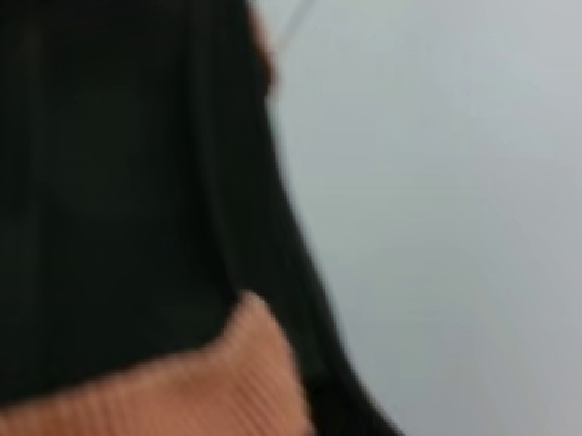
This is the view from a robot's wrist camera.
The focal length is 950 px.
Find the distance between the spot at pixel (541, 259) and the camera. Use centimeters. Around 47.1 centimeters.
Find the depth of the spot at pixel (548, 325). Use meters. 0.456 meters, roughly.
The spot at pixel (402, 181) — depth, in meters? I'd estimate 0.521 meters.
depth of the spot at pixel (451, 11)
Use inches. 21.6 inches.
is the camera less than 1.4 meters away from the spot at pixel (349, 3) yep
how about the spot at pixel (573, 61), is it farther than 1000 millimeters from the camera nope
